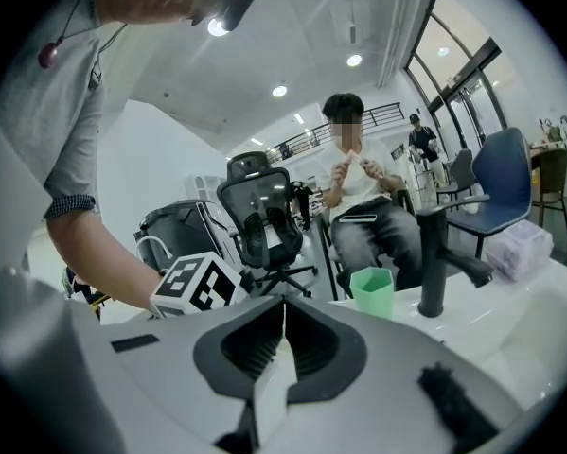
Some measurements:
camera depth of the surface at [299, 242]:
4 ft
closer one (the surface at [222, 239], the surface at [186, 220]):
the surface at [186, 220]
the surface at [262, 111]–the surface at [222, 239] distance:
19 ft
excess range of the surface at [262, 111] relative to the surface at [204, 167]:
6 ft
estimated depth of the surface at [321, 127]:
15 ft
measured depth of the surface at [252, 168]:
3 ft
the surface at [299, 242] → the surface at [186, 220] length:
3 ft
